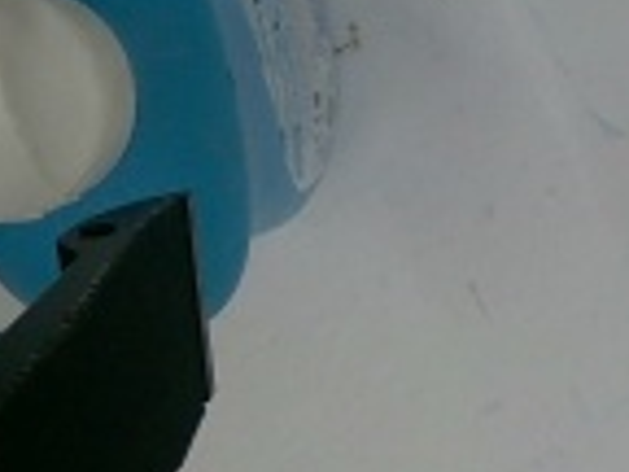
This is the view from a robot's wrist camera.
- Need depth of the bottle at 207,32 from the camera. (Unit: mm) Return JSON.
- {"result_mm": 158}
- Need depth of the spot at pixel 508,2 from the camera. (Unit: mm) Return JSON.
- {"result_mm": 301}
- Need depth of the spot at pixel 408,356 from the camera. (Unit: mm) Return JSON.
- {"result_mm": 333}
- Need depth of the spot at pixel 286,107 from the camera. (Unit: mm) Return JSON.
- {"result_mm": 232}
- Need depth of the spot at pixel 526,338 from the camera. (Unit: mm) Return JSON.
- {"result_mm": 326}
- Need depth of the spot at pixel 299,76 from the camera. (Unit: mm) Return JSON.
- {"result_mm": 252}
